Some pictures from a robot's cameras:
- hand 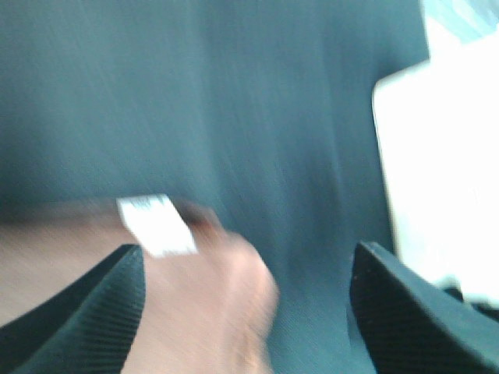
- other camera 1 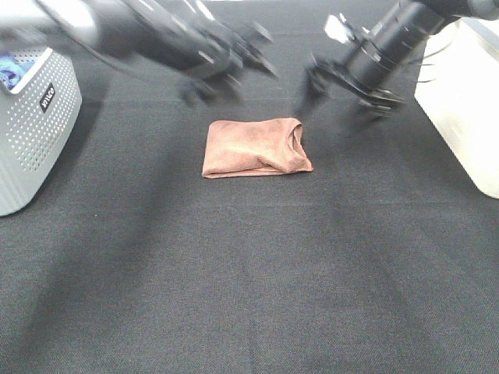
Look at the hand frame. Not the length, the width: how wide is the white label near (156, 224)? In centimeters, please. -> 3.3 cm
